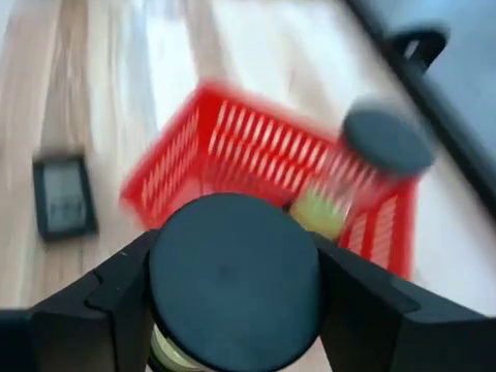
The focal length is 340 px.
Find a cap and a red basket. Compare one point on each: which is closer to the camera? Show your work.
Cap: pixel (237, 268), depth ≈ 8.3 cm
Red basket: pixel (271, 169), depth ≈ 25.4 cm
Comparison: 8.3 < 25.4
Closer to the camera: cap
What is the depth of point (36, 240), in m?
0.209
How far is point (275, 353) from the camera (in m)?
0.074
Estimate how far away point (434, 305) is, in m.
0.062
